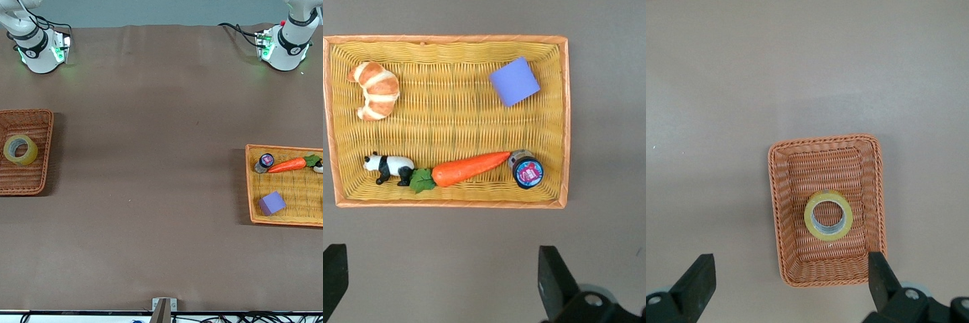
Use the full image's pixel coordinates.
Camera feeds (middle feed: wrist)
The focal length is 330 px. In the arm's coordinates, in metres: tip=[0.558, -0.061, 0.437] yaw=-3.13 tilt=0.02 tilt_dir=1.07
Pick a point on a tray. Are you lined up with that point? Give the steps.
Tray: at (444, 51)
Where the gripper would land: (460, 151)
Offset right in the image ≈ -0.022 m
Offset up in the image ≈ 0.172 m
Image right, in the arm's axes = (cos(yaw), sin(yaw)) = (cos(-3.13), sin(-3.13)) = (-1.000, -0.012)
Image up, in the arm's axes = (-sin(yaw), cos(yaw)) = (0.012, -1.000)
Move = offset right × image right + offset up × image up = -0.022 × (-1.000, -0.012) + 0.172 × (0.012, -1.000) = (0.024, -0.172) m
Goal = tip + move = (0.558, -0.061) + (0.024, -0.172) = (0.582, -0.233) m
Distance to move = √(0.024² + (-0.172)²) = 0.174 m
Lined up (within 0.02 m)? 0.174 ≥ 0.02, so no
